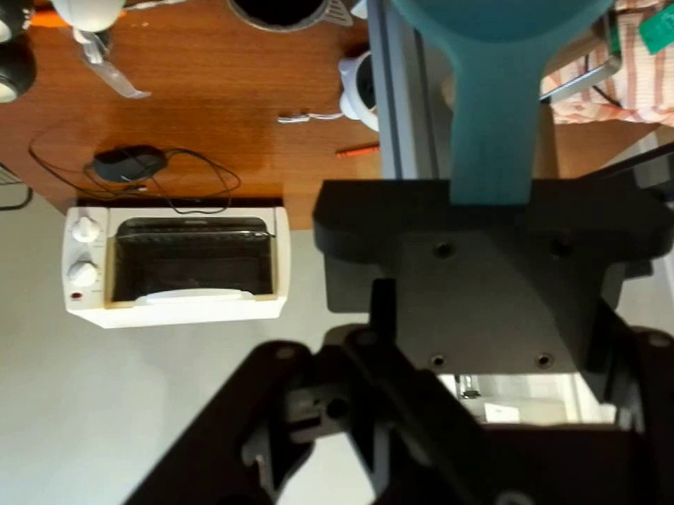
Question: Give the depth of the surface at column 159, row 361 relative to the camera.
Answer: Approximately 2110 mm

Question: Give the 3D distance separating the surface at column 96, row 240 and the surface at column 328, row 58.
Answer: Approximately 558 mm

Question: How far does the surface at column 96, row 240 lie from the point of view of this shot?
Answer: Approximately 910 mm

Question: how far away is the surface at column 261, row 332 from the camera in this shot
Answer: Approximately 2153 mm

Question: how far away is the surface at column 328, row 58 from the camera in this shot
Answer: Approximately 564 mm

